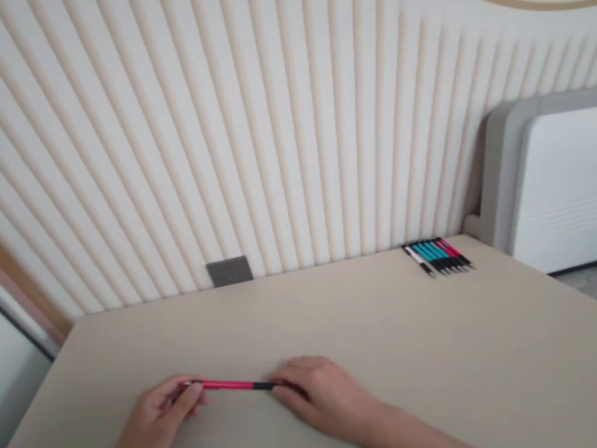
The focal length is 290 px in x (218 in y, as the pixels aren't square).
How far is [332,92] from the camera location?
17.63 inches

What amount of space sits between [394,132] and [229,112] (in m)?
0.32

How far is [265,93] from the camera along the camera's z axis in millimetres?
414

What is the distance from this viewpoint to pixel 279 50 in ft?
1.23

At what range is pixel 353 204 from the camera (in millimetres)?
641

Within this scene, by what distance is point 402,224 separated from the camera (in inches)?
28.96

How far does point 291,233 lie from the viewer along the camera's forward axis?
2.088ft

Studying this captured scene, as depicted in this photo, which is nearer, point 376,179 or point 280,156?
point 280,156

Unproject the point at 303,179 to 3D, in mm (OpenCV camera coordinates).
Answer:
(9, -116, 553)

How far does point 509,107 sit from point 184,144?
0.61 m

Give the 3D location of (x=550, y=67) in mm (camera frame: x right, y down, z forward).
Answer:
(497, -408, 558)

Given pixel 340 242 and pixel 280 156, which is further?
pixel 340 242

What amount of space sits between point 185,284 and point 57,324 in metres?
0.30

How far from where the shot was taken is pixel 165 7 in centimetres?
29.4

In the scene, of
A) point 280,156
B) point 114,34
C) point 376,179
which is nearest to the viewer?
point 114,34

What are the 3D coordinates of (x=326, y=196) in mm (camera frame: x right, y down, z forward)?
(58, -79, 602)

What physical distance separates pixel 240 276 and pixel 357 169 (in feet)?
1.32

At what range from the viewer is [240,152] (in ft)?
1.55

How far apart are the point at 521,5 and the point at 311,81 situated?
0.40m

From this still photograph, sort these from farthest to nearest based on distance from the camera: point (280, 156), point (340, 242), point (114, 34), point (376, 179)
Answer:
point (340, 242), point (376, 179), point (280, 156), point (114, 34)

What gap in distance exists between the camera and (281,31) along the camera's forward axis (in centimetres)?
35.8

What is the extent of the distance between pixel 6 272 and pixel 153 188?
14.42 inches
